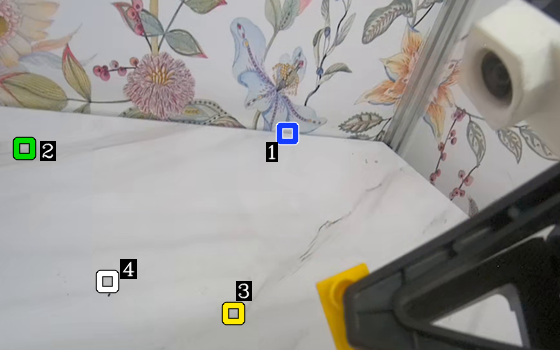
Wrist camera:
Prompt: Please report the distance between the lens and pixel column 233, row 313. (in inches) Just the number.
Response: 13.4

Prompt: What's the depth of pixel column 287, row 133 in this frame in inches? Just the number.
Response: 27.4

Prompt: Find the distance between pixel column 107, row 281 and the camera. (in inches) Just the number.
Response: 13.1

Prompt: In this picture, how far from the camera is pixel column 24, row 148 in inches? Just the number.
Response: 17.4

